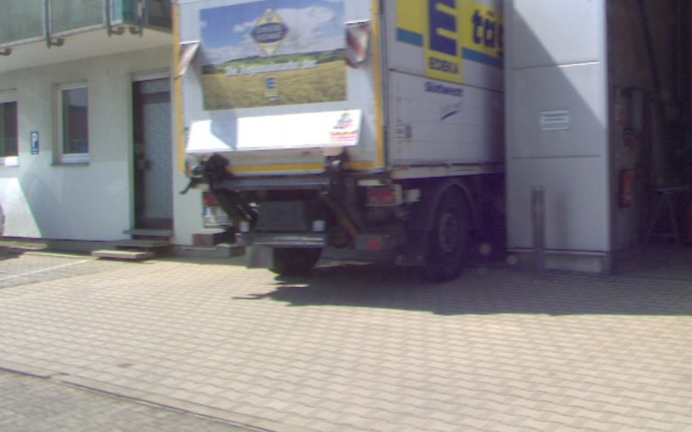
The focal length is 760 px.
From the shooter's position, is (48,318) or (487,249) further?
(487,249)

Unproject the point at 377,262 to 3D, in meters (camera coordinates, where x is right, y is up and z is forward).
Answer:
(0.45, -0.59, 10.17)

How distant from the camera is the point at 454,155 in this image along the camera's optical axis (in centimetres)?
816

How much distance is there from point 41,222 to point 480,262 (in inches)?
346

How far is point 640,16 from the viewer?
11.2 meters

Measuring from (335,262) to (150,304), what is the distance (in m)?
2.81

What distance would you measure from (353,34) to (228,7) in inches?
61.6

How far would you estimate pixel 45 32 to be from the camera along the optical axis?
474 inches

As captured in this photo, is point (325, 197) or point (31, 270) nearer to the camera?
point (325, 197)

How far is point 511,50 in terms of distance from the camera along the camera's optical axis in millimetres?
8544

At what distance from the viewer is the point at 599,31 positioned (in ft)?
25.6

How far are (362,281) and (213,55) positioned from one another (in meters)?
2.93

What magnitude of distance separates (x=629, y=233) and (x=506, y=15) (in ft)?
13.4

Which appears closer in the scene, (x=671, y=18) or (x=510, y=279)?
(x=510, y=279)

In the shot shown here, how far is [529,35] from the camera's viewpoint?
8.39 m

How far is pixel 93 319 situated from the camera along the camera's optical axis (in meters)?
7.56

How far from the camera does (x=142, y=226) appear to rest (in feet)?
43.2

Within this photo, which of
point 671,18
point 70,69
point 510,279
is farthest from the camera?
point 70,69

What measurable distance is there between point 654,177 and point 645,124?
34.9 inches

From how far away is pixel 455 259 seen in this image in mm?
8417

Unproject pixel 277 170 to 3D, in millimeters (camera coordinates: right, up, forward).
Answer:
(-651, 440, 7677)

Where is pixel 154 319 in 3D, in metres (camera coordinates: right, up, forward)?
(-1.72, -0.90, 7.36)

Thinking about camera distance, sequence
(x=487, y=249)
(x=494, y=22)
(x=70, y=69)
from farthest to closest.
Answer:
(x=70, y=69) → (x=487, y=249) → (x=494, y=22)
